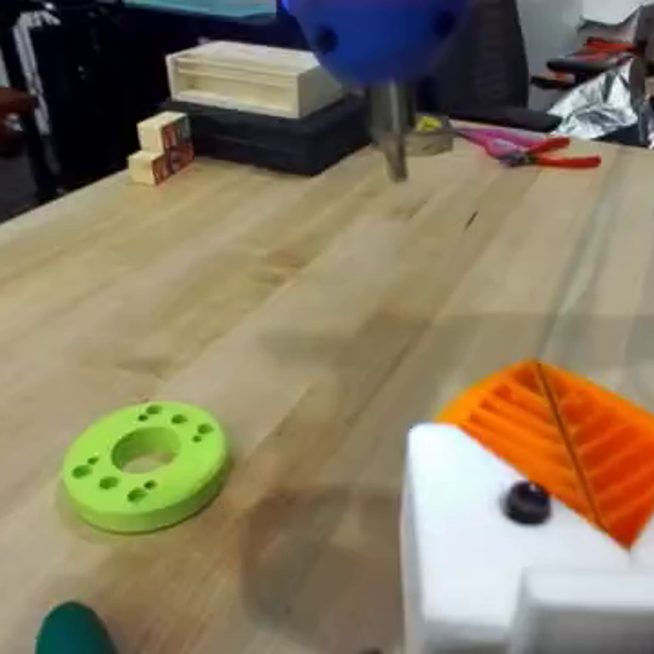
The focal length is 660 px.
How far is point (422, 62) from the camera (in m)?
0.139
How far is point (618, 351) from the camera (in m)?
0.498
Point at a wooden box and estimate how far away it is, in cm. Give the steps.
Pixel: (264, 80)
Endpoints: (168, 67), (344, 91)
Apparent size = √((344 - 168)² + (91 - 67)²) = 178 px
Physical size ≈ 22.0 cm
Depth = focal length · physical size / apparent size = 660 · 22.0 / 178 = 81.6 cm
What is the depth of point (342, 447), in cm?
40.5
